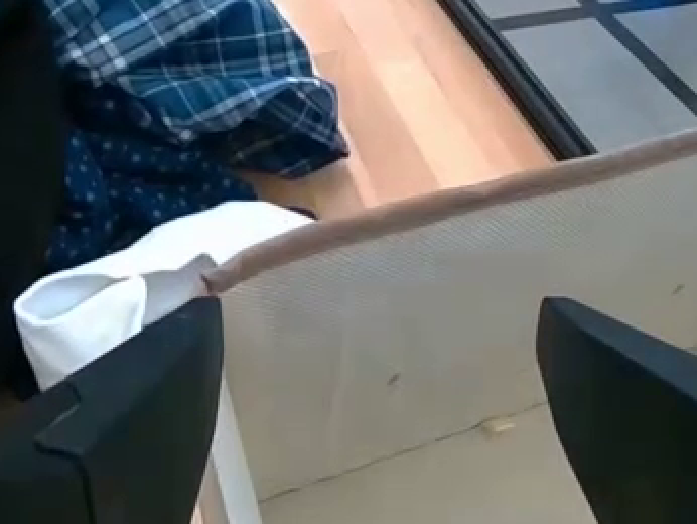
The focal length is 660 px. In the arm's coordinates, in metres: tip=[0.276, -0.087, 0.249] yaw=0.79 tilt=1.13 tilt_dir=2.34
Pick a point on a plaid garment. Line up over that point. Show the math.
Plaid garment: pixel (162, 27)
Going straight down, the gripper lands: below the picture
Offset right in the picture ≈ -0.104 m
Offset up in the picture ≈ 0.301 m
Picture right, in the arm's axes = (cos(yaw), sin(yaw)) = (cos(0.79), sin(0.79)) = (0.704, 0.710)
Picture up, in the arm's axes = (-sin(yaw), cos(yaw)) = (-0.710, 0.704)
Move = offset right · picture right + offset up · picture up = -0.104 · (0.704, 0.710) + 0.301 · (-0.710, 0.704) = (-0.287, 0.138) m
Goal = tip + move = (0.276, -0.087) + (-0.287, 0.138) = (-0.011, 0.051) m
Length of the move = √((-0.287)² + 0.138²) = 0.318 m
Lined up already (within 0.02 m)? 0.318 ≥ 0.02, so no
